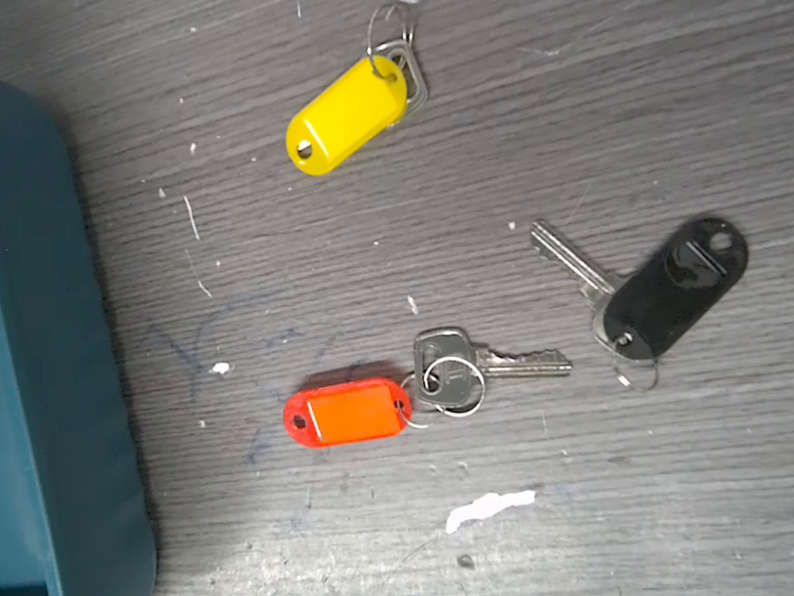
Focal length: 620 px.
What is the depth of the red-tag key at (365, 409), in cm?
24.2
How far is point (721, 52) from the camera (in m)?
0.189
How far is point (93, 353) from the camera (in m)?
0.240
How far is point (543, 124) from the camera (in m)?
0.205
